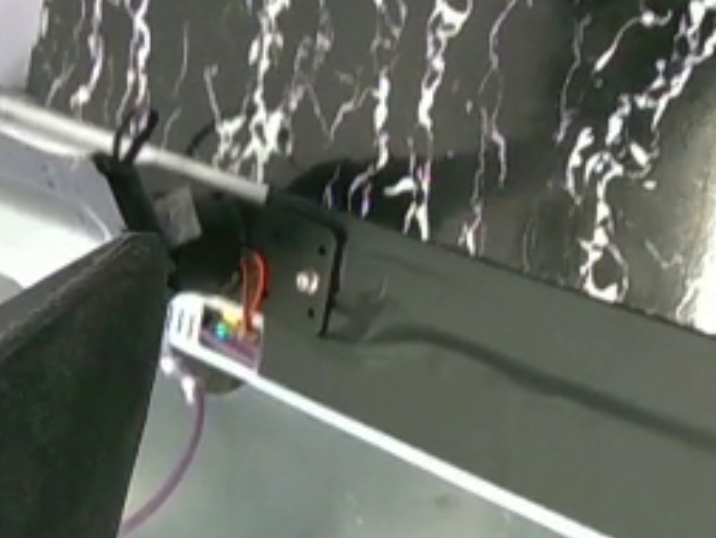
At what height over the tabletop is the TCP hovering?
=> 405 mm
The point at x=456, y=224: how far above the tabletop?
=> 0 mm
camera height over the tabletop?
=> 528 mm
